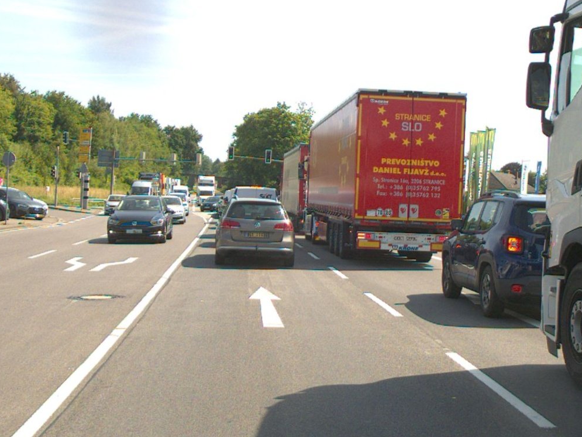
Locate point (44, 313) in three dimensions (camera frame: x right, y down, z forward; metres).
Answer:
(-3.13, 1.15, 12.05)

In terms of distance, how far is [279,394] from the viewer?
7386 millimetres

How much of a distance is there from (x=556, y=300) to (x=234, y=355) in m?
3.09

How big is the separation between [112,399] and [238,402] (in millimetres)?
954

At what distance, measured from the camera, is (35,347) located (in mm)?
9417

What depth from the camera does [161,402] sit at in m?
7.04

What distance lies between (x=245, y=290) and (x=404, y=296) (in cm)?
253

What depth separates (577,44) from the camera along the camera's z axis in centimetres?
871

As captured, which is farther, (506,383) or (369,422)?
(506,383)

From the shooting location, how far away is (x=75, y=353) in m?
9.13

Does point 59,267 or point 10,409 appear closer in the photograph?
point 10,409

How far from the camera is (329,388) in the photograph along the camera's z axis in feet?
25.2

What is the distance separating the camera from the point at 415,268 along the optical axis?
21.2 m

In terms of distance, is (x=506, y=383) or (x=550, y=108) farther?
(x=550, y=108)

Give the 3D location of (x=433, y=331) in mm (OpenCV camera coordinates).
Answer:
(1660, 1247, 10992)

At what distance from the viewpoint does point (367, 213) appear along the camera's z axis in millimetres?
22115

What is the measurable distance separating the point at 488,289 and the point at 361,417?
650 centimetres

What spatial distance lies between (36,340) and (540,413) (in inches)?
213

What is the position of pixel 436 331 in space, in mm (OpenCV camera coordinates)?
(1688, 1248, 10945)

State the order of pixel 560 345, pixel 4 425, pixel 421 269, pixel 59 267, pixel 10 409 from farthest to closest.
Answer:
pixel 421 269 > pixel 59 267 > pixel 560 345 > pixel 10 409 > pixel 4 425

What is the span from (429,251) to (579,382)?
55.1ft

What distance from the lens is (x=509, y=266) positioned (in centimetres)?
1225

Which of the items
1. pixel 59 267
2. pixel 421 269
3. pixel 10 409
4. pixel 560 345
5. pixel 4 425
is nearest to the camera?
pixel 4 425
